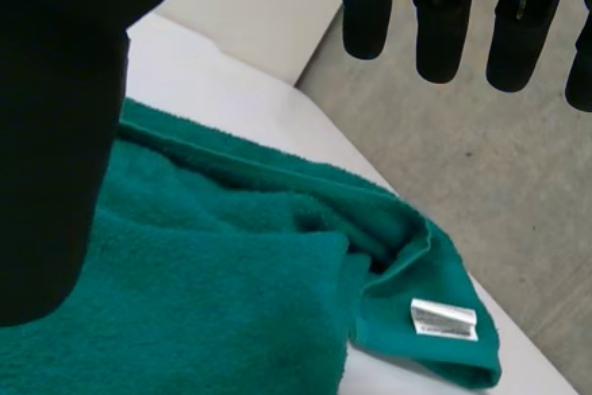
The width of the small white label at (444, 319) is twenty-two millimetres.
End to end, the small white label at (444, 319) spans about forty-four millimetres.
